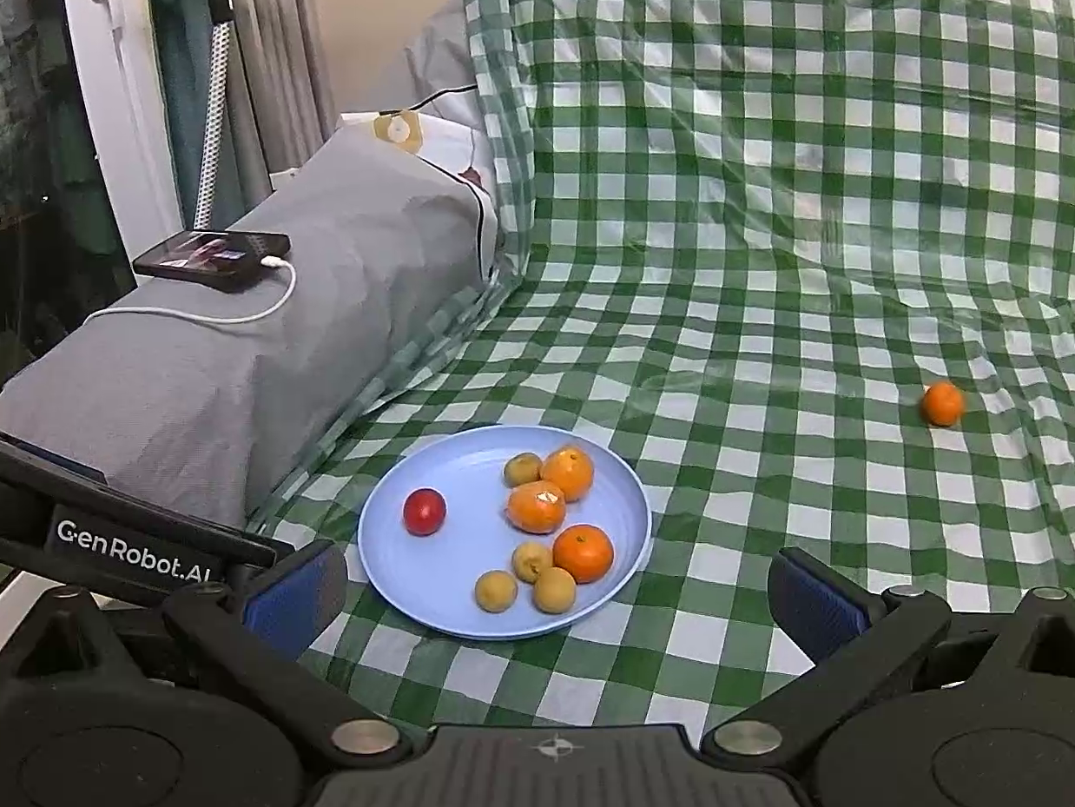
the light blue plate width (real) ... 19.6cm
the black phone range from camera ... 46.5cm
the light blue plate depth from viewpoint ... 41.0cm
